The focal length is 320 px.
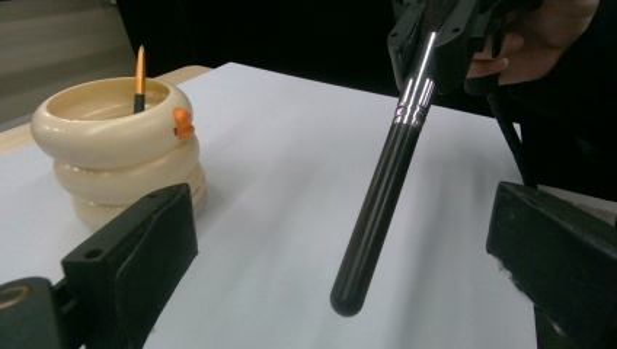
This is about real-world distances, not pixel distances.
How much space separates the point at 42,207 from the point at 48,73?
4.609 feet

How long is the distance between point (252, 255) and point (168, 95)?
0.143 m

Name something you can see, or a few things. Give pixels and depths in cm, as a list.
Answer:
- glossy black brush [379, 211]: 11.4 cm

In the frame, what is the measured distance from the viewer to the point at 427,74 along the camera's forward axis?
130 mm

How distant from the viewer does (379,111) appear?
0.463 meters

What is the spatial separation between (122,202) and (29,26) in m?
1.471

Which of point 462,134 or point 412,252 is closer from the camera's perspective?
point 412,252

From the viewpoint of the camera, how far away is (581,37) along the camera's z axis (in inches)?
8.41

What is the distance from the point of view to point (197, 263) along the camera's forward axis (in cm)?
23.3

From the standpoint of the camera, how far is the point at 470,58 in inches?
5.27

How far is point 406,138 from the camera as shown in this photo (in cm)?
12.2

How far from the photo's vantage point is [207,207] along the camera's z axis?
282mm

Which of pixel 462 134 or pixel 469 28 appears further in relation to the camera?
pixel 462 134

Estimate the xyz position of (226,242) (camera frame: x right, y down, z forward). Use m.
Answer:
(-0.066, 0.054, 0.252)

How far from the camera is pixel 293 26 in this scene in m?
0.957

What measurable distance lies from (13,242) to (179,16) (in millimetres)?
1277

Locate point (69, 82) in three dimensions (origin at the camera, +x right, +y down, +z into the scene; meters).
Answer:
(-1.052, -0.408, 1.376)

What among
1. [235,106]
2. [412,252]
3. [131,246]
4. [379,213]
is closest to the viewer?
[131,246]
